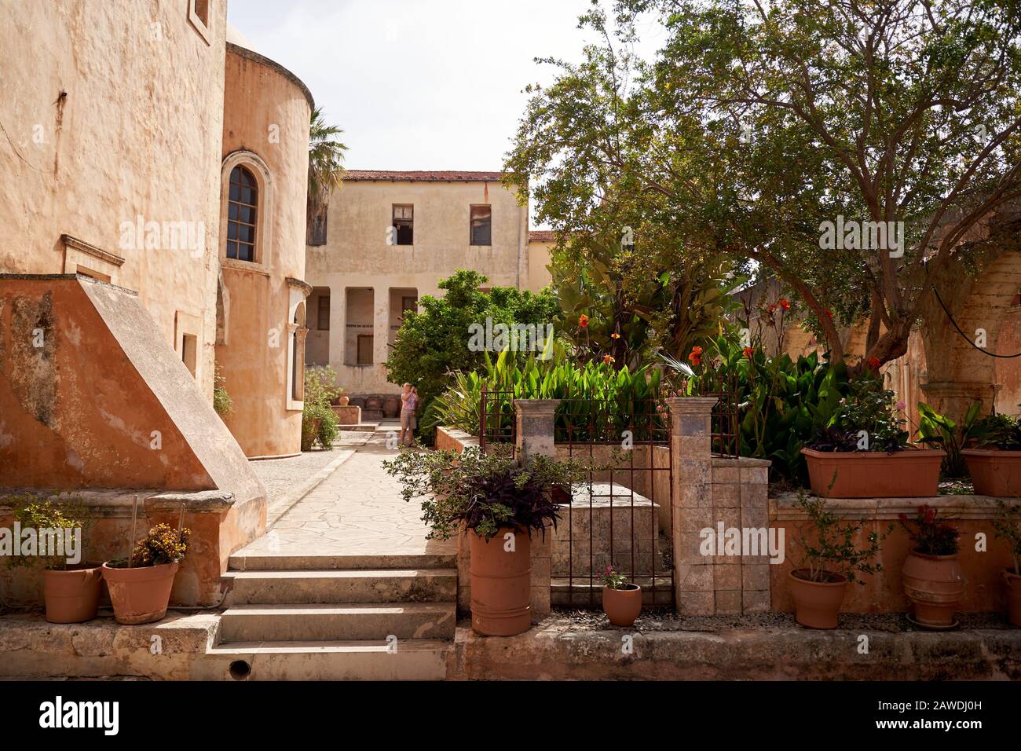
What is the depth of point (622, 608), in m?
4.609
